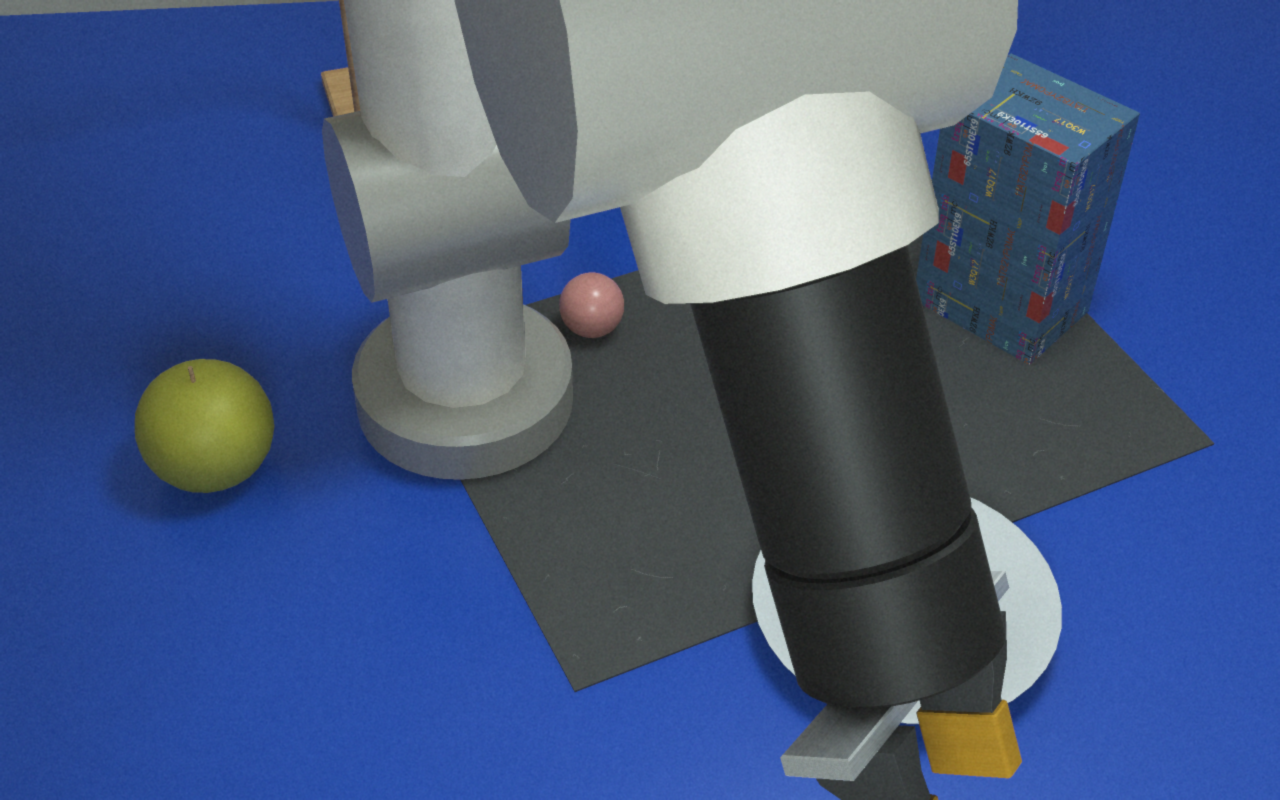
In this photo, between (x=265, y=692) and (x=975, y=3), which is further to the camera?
(x=265, y=692)

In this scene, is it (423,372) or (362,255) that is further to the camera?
(423,372)

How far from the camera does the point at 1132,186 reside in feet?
3.80

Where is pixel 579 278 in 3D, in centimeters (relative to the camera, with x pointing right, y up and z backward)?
(-3.7, 7.4, -102.8)

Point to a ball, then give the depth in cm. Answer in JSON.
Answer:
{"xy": [591, 305], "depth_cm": 101.8}

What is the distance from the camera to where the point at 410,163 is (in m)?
0.84

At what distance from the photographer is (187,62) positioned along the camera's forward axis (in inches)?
49.47

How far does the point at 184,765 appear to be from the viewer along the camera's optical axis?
832 mm

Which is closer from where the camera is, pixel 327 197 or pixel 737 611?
pixel 737 611

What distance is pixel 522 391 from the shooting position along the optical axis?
0.96 metres

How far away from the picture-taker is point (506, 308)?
923mm

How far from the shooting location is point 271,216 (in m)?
1.13

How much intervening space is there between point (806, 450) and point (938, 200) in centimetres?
63.5

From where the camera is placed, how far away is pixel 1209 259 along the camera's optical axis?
3.622 ft

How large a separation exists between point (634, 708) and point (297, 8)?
0.69 m

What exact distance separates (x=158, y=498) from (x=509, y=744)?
26.2 cm

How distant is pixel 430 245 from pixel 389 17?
0.12 metres

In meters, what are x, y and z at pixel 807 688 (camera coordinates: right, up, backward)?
(0.043, -0.074, -0.436)
